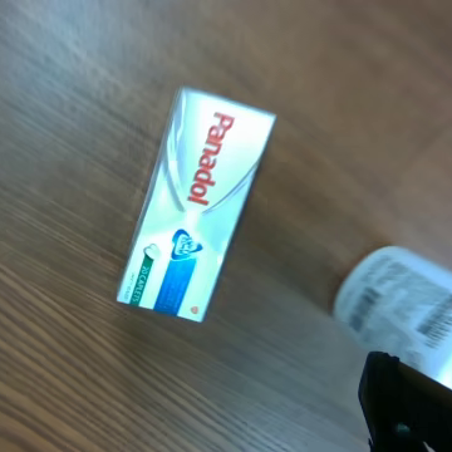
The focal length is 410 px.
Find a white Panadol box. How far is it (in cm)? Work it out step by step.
Pixel: (219, 129)
Edges: (159, 311), (228, 100)
Size in the image = sqrt((228 - 159)**2 + (311 - 100)**2) = 222 px
True size ~ 12.0 cm
Distance = focal length * true size / size in the image = 410 * 12.0 / 222 = 22.2 cm
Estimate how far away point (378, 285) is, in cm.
22.5
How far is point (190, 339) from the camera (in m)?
0.265
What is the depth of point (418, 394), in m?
0.074
